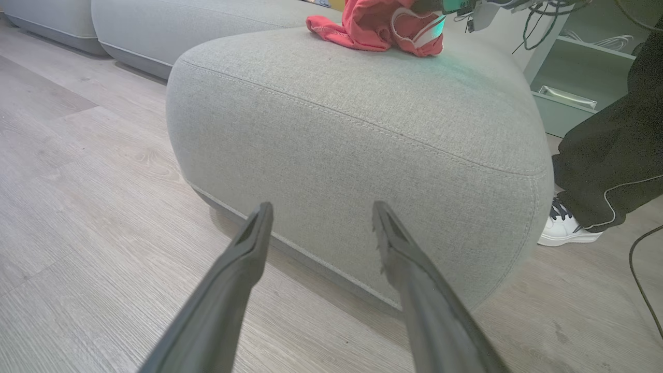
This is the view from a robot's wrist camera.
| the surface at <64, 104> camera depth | 85.8 cm |
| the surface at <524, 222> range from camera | 24.3 cm |
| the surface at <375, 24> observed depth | 36.3 cm |
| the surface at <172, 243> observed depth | 50.0 cm |
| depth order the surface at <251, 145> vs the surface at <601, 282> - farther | The surface at <601, 282> |
